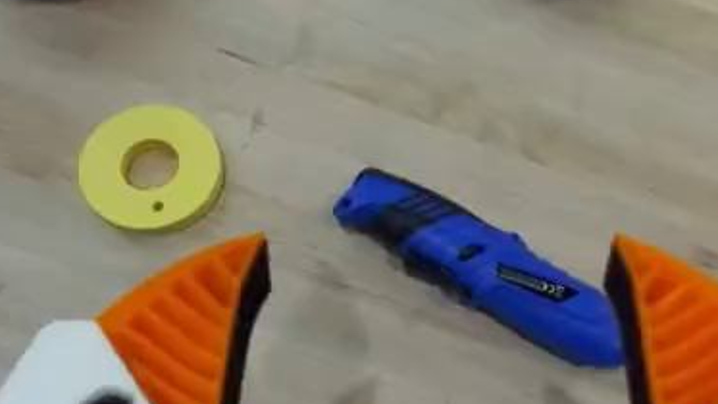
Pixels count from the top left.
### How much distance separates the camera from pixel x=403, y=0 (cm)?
54.1 centimeters

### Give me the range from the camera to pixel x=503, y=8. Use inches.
21.3 inches

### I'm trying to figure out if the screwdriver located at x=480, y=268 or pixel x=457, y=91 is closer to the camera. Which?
The screwdriver located at x=480, y=268

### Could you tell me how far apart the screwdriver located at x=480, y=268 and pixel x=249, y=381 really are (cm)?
15.8 centimeters

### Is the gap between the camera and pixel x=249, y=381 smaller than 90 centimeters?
Yes

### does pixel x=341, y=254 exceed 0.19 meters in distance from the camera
Yes

